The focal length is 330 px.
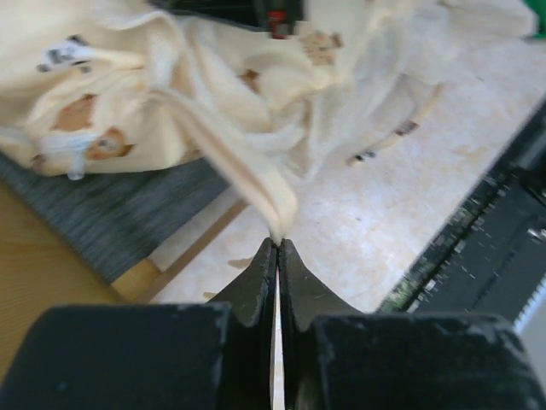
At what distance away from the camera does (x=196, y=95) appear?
21.6cm

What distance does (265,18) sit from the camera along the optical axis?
177 mm

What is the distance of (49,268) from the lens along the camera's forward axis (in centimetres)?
21.0

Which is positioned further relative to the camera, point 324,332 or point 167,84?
point 167,84

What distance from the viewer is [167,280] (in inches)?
9.98

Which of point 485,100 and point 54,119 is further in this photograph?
point 485,100

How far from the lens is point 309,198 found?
38.0 cm

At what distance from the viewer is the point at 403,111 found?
1.361ft

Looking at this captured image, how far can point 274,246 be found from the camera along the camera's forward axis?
139mm

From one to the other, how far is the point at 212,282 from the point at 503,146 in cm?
41.0

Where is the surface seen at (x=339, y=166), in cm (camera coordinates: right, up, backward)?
(7.2, 4.5, -39.1)

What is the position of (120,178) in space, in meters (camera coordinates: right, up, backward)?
(-0.131, 0.023, -0.278)

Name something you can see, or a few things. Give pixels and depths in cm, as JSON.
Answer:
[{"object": "quilt", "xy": [256, 170], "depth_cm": 14.7}]

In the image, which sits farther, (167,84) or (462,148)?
(462,148)

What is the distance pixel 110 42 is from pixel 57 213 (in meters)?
0.14

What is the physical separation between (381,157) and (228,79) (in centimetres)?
23.6

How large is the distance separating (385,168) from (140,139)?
0.29 metres

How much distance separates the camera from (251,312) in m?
0.08
